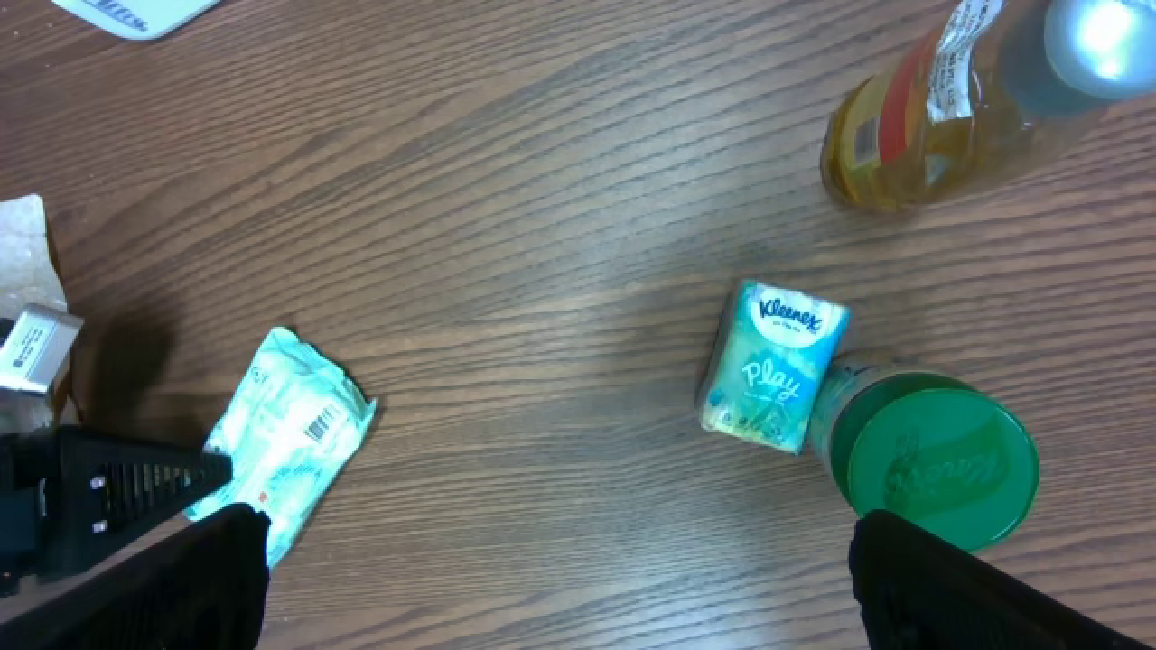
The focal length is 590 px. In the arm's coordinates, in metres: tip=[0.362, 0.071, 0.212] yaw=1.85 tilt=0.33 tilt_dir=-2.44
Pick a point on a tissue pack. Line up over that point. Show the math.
Tissue pack: pixel (781, 331)
Where the gripper would land: (633, 337)
Error right in the image ≈ 0.068 m
Error up in the image ≈ 0.010 m
Image right, in the arm's axes = (cos(yaw), sin(yaw)) = (cos(1.85), sin(1.85)) = (-0.276, 0.961)
Image up, in the arm's axes = (-sin(yaw), cos(yaw)) = (-0.961, -0.276)
Move = error right · image right + error up · image up = 0.068 · (-0.276, 0.961) + 0.010 · (-0.961, -0.276) = (-0.028, 0.063) m
Target = tip + move = (0.362, 0.071) + (-0.028, 0.063) = (0.334, 0.134) m
Length of the move = √((-0.028)² + 0.063²) = 0.069 m
Lined up already (within 0.02 m)? 0.069 ≥ 0.02, so no
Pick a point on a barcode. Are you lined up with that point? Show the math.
Barcode: pixel (864, 150)
Where the gripper would land: (633, 337)
Error right in the image ≈ 0.091 m
Error up in the image ≈ 0.086 m
Image right, in the arm's axes = (cos(yaw), sin(yaw)) = (cos(1.85), sin(1.85)) = (-0.276, 0.961)
Image up, in the arm's axes = (-sin(yaw), cos(yaw)) = (-0.961, -0.276)
Move = error right · image right + error up · image up = 0.091 · (-0.276, 0.961) + 0.086 · (-0.961, -0.276) = (-0.108, 0.064) m
Target = tip + move = (0.362, 0.071) + (-0.108, 0.064) = (0.254, 0.135) m
Length of the move = √((-0.108)² + 0.064²) = 0.126 m
Lined up (within 0.02 m)? 0.126 ≥ 0.02, so no
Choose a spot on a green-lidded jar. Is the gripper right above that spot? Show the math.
Green-lidded jar: pixel (925, 448)
Where the gripper would land: (633, 337)
Error right in the image ≈ 0.111 m
Error up in the image ≈ -0.026 m
Image right, in the arm's axes = (cos(yaw), sin(yaw)) = (cos(1.85), sin(1.85)) = (-0.276, 0.961)
Image up, in the arm's axes = (-sin(yaw), cos(yaw)) = (-0.961, -0.276)
Move = error right · image right + error up · image up = 0.111 · (-0.276, 0.961) + (-0.026) · (-0.961, -0.276) = (-0.006, 0.114) m
Target = tip + move = (0.362, 0.071) + (-0.006, 0.114) = (0.356, 0.185) m
Length of the move = √((-0.006)² + 0.114²) = 0.114 m
Lined up (within 0.02 m)? 0.114 ≥ 0.02, so no
